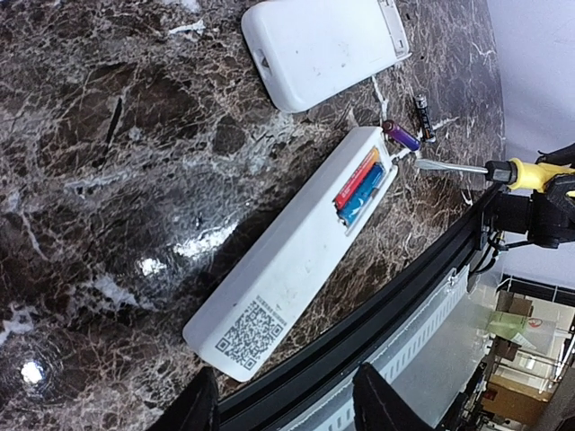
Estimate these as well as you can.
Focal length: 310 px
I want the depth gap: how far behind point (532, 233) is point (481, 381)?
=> 2165 mm
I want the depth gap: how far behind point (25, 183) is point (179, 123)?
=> 33 mm
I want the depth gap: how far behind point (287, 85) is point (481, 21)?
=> 242 mm
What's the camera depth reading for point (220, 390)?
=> 143 mm
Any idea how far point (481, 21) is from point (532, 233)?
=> 353 mm
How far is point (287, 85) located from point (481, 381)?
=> 3722 mm
